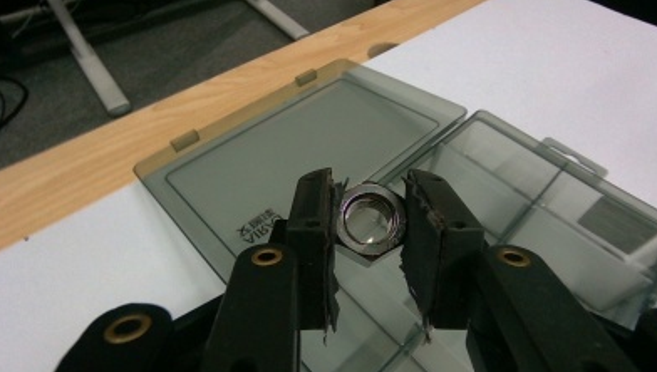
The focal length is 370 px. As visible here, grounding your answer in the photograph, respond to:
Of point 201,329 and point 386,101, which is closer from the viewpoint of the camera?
point 201,329

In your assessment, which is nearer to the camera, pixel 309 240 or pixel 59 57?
pixel 309 240

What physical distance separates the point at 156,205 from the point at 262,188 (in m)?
0.070

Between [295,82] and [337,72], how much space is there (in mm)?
39

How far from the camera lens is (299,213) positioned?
0.280ft

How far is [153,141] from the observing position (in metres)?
0.309

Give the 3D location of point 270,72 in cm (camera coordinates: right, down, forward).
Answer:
(-5.9, -11.6, 37.3)

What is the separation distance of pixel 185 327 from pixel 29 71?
6.054ft

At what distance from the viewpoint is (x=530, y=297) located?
0.060 metres

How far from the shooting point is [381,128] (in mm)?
282

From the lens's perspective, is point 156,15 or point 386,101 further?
point 156,15

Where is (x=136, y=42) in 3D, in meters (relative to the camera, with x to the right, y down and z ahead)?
(-0.810, -0.605, 1.544)

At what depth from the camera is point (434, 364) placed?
0.600ft

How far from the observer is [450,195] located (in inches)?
3.54

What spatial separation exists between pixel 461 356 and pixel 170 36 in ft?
5.753

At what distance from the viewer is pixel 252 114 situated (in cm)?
29.4

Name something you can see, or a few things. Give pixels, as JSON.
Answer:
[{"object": "steel hex nut", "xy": [367, 218]}]

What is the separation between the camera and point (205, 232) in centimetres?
22.0
